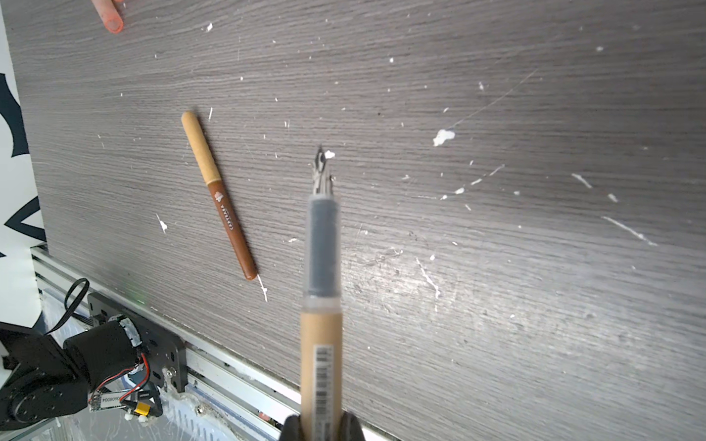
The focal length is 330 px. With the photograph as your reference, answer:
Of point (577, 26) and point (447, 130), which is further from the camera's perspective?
point (447, 130)

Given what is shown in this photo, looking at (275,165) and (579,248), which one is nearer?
(579,248)

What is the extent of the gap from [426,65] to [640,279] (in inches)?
5.35

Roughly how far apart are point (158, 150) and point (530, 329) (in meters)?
0.33

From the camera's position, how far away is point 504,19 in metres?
0.17

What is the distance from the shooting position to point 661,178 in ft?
0.49

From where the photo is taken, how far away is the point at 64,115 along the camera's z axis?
0.39 m

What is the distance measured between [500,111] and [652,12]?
0.189 ft

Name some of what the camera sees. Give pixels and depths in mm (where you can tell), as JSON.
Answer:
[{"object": "uncapped tan pen", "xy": [320, 302]}, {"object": "tan cap", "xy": [202, 151], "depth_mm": 262}]

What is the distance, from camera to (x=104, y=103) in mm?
339

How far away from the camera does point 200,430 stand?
35.0 cm

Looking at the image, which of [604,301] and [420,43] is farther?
[420,43]

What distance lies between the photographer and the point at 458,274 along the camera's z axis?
0.632 ft

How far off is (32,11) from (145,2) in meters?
0.24

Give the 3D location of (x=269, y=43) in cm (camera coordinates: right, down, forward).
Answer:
(-5.8, -11.1, 22.8)

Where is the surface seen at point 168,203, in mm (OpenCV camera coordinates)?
(-183, -15, 315)

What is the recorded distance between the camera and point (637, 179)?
15.2 cm

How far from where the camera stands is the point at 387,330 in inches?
8.68
